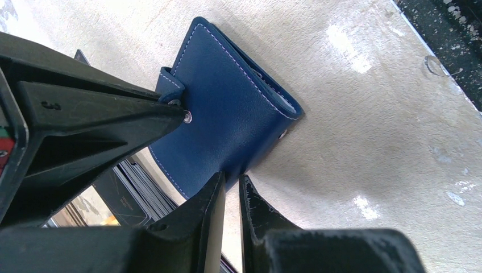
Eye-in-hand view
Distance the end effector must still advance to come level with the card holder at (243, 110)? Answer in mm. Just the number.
15
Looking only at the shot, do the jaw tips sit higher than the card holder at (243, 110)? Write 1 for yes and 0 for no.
0
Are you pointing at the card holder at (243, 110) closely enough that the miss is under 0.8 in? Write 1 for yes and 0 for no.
0
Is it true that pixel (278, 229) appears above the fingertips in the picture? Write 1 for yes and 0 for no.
0
